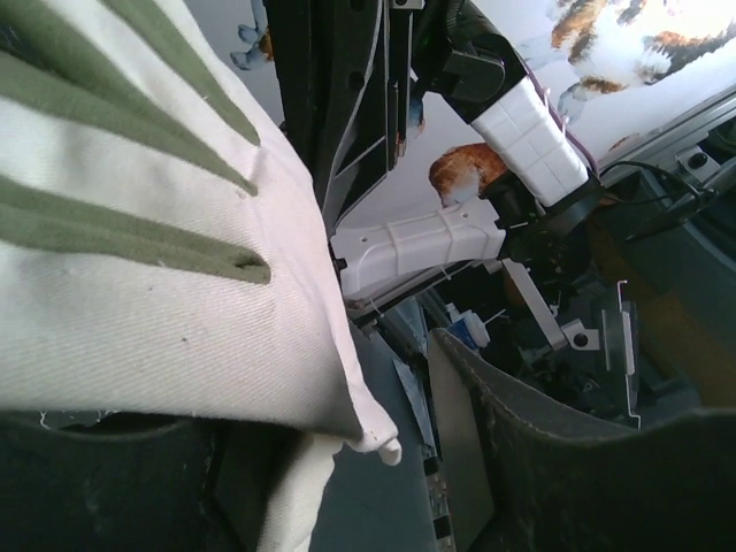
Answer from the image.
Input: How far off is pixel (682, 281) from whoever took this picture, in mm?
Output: 3988 millimetres
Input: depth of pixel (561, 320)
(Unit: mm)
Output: 856 millimetres
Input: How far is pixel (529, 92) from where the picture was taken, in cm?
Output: 36.0 centimetres
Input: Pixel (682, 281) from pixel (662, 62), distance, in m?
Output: 4.147 metres
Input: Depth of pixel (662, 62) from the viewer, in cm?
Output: 65.5 centimetres
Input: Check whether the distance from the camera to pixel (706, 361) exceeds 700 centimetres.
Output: No
